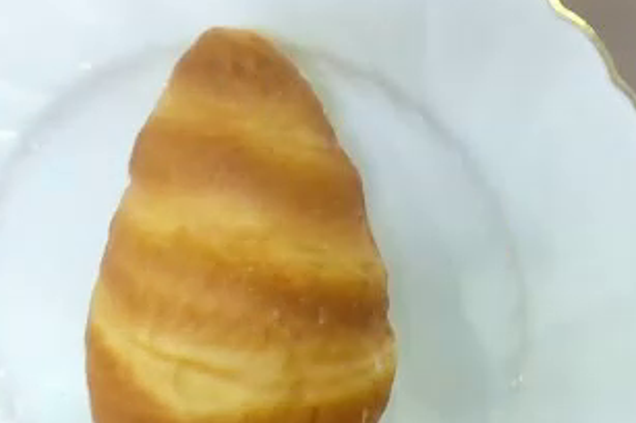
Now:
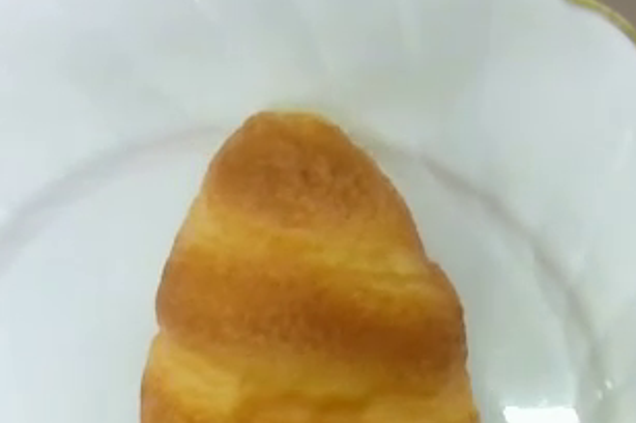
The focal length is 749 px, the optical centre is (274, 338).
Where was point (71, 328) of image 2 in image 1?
[91, 196]
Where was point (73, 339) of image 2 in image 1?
[92, 205]
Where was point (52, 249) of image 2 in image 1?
[83, 131]
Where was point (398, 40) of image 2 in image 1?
out of view
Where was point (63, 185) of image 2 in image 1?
[97, 80]
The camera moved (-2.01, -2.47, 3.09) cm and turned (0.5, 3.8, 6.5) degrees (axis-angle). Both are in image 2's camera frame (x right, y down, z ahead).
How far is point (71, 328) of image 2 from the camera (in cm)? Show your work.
In image 1: (91, 196)
Lens distortion: small
With the camera's turn undone = (91, 196) rotated by (-0.5, -3.8, -6.5) degrees = (23, 225)
Shift in y = 225 - 328 = -103 px
Pixels from centre = 225 - 338 = -113 px
Depth = (focal length × move down - pixels from centre × move ahead) / shift = (749 × (-2.47) - (-113) × 3.09) / (-103) = (-1850.03 - (-349.17)) / (-103) = -1500.86 / (-103) = 14.6 cm
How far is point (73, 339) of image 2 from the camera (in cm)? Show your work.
In image 1: (92, 205)
Lens distortion: small
With the camera's turn undone = (92, 205) rotated by (-0.5, -3.8, -6.5) degrees = (25, 234)
Shift in y = 234 - 339 = -105 px
Pixels from centre = 234 - 338 = -104 px
Depth = (focal length × move down - pixels from centre × move ahead) / shift = (749 × (-2.47) - (-104) × 3.09) / (-105) = (-1850.03 - (-321.36)) / (-105) = -1528.67 / (-105) = 14.6 cm
